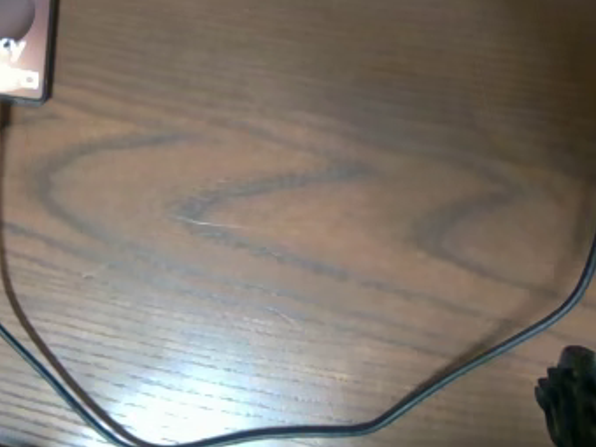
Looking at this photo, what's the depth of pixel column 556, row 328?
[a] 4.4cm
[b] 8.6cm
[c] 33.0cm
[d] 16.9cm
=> c
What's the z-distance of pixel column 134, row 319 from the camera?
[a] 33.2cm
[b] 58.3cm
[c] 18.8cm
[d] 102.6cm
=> a
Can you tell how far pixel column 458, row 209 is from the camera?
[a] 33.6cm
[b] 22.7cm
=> a
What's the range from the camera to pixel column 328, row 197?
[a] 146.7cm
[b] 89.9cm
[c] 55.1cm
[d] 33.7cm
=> d
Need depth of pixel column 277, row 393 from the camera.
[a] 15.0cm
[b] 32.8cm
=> b
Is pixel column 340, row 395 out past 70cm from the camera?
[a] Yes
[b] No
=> b
